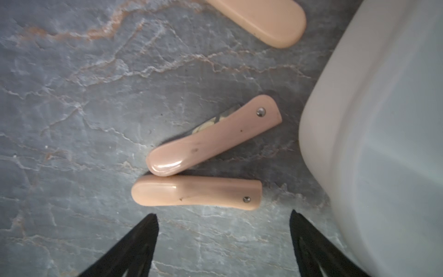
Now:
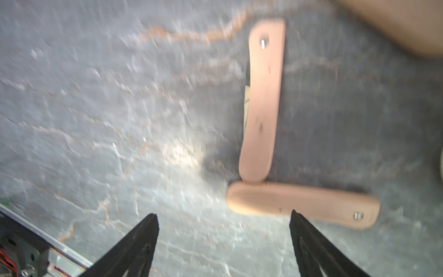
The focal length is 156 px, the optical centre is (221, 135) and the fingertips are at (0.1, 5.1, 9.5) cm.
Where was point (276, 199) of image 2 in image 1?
[178, 190]
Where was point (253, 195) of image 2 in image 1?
[157, 188]
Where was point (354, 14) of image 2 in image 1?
[217, 10]
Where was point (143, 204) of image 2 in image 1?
[59, 214]
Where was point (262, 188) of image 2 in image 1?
[166, 181]
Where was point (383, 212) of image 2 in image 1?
[272, 189]
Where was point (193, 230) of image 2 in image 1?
[114, 232]
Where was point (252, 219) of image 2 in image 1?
[166, 212]
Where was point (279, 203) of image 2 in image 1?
[181, 193]
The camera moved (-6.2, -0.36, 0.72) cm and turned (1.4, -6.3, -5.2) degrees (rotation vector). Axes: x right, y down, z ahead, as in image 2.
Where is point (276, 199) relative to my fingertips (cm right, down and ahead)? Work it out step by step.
Match in image 1: (178, 190)
Lens distortion: small
Without the rotation = (178, 190) rotated by (-1.4, 6.3, 5.2) degrees = (191, 190)
Shift in x = 191 - 276 = -85 px
Pixels from centre = 191 - 221 = -30 px
Depth = (focal length * move right - pixels from centre * move ahead) / shift = (156 * (-6.2) - (-30) * 0.72) / (-85) = (-967.2 - (-21.6)) / (-85) = -945.6 / (-85) = 11.1 cm
Right of the camera ~ 3.9 cm
Down from the camera ~ 4.3 cm
From the fingertips = (right, down, depth) - fingertips = (3.9, 4.3, 11.1) - (0.1, 5.1, 9.5) = (3.8, -0.8, 1.6) cm
Between the fingers? no
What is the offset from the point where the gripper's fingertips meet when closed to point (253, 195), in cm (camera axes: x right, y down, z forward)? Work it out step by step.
Match in image 1: (157, 188)
Lens distortion: small
Without the rotation = (157, 188) rotated by (-1.4, 6.3, 5.2) degrees = (171, 185)
Shift in x = 171 - 253 = -82 px
Pixels from centre = 171 - 221 = -50 px
Depth = (focal length * move right - pixels from centre * move ahead) / shift = (156 * (-6.2) - (-50) * 0.72) / (-82) = (-967.2 - (-36)) / (-82) = -931.2 / (-82) = 11.4 cm
Right of the camera ~ 2.4 cm
Down from the camera ~ 4.1 cm
From the fingertips = (right, down, depth) - fingertips = (2.4, 4.1, 11.4) - (0.1, 5.1, 9.5) = (2.3, -1.0, 1.9) cm
Between the fingers? no
